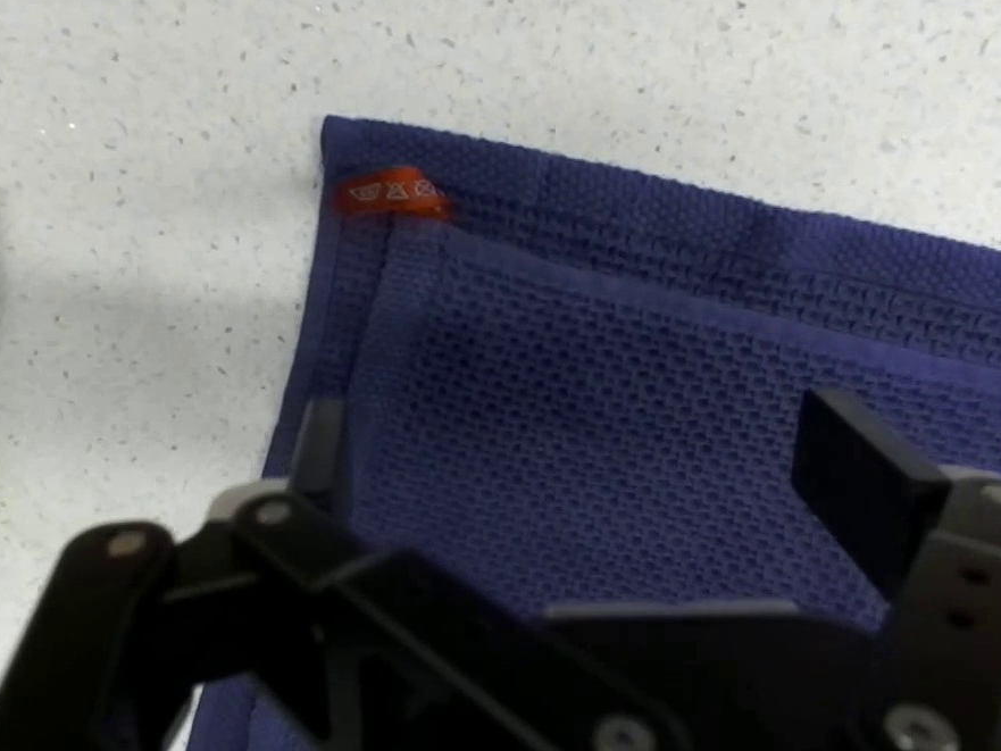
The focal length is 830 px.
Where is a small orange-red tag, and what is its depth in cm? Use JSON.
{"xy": [397, 190], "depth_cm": 23.7}
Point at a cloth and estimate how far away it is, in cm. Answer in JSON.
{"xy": [574, 343], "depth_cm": 25.7}
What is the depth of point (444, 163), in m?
0.24
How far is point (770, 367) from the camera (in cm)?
25.0
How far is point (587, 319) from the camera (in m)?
0.25
